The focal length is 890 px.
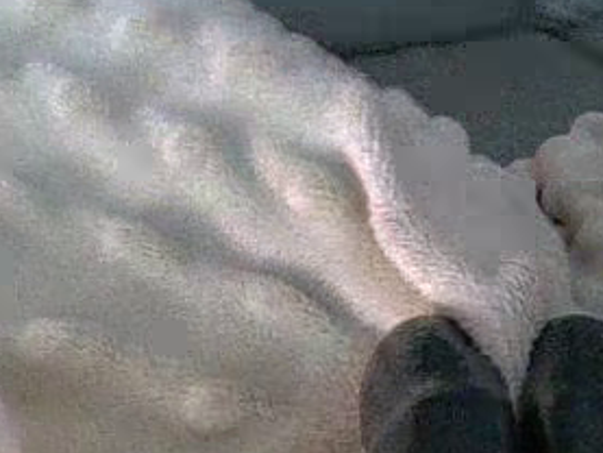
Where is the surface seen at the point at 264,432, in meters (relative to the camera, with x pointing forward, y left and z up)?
(0.106, 0.004, -0.025)

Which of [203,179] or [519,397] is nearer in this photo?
[519,397]

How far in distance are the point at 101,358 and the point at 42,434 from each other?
0.012m

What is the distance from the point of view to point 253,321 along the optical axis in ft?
0.382

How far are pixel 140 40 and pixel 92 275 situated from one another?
0.044m

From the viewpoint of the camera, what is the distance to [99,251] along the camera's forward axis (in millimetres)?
129

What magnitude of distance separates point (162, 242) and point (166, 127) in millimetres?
19

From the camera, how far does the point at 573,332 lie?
8.7 cm

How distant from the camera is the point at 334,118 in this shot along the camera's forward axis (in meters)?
0.125

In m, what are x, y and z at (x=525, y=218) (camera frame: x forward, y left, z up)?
(0.118, -0.030, 0.001)

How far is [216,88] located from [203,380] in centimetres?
4.8

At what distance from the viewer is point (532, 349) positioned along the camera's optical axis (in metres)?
0.090

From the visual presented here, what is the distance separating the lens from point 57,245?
0.429ft

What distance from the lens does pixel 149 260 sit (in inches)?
4.98

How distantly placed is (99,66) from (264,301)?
0.180 ft

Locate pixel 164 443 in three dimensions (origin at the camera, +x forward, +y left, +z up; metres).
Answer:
(0.109, 0.016, -0.026)

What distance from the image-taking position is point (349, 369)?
107mm

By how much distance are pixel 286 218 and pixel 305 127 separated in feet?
0.048

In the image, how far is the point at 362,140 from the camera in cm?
12.0

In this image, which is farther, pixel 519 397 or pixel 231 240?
pixel 231 240
